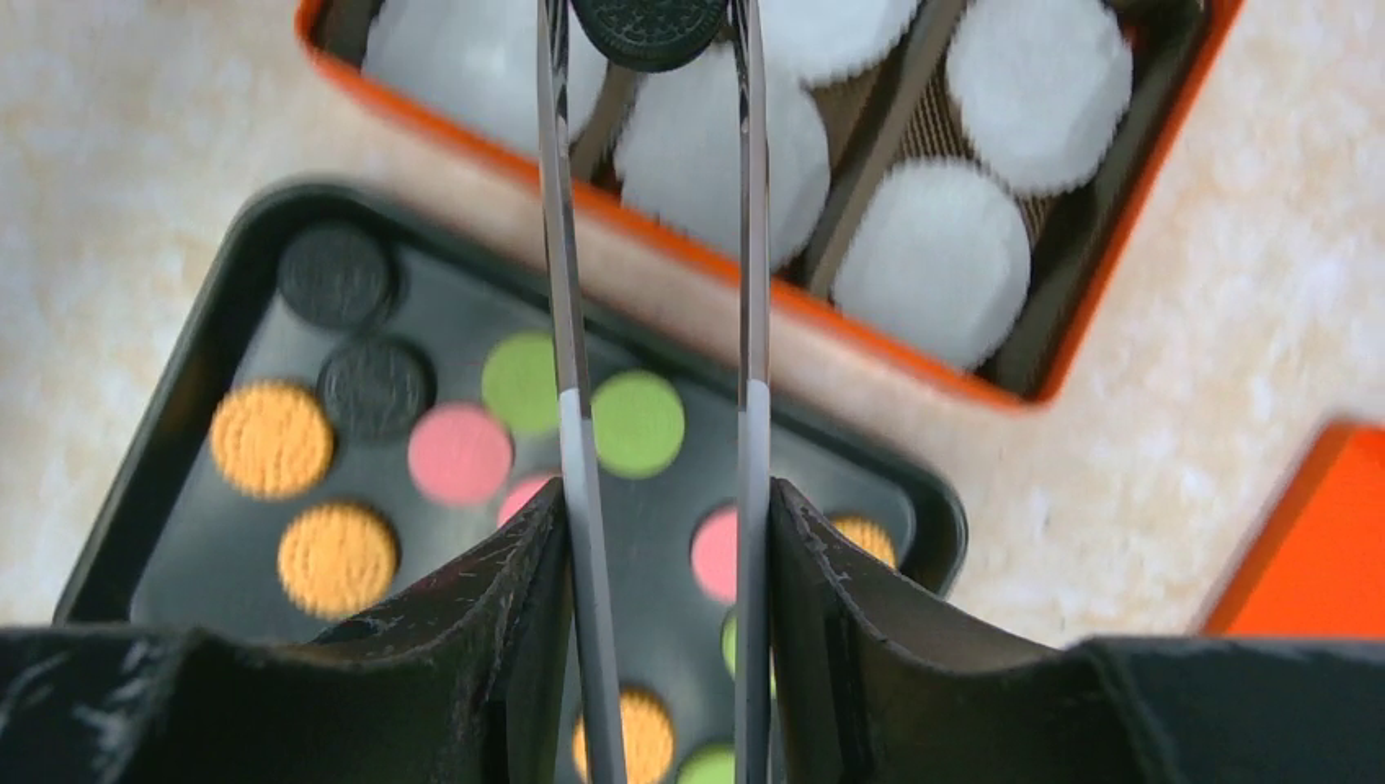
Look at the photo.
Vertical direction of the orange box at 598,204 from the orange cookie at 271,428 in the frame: up
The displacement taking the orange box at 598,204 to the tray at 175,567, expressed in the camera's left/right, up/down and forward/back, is 19 centimeters left, 15 centimeters down and 4 centimeters forward.
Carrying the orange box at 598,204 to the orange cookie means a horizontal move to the left in the frame.
